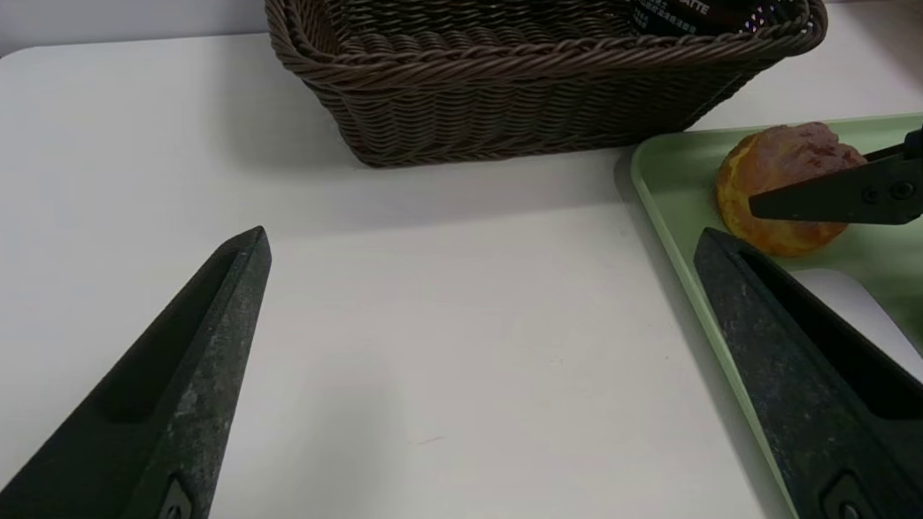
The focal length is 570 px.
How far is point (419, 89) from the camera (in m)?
0.274
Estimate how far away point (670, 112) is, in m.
0.345
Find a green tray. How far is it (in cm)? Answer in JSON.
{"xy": [890, 256], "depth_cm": 32.6}
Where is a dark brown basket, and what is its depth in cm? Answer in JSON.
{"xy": [454, 32], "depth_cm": 43.3}
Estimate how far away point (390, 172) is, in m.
0.358
